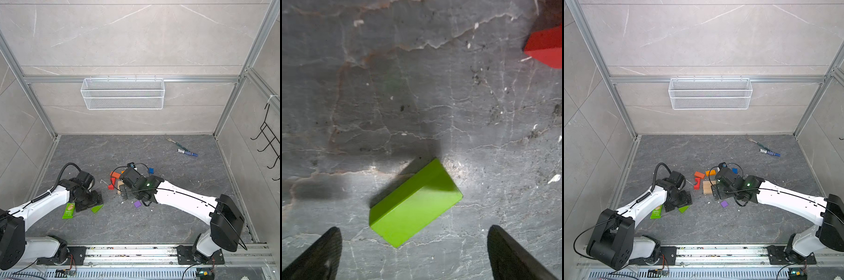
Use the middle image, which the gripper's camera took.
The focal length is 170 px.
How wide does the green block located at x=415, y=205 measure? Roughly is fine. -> 3 cm
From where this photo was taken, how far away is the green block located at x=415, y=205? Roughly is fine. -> 11 cm
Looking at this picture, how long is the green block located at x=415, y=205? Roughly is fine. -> 6 cm
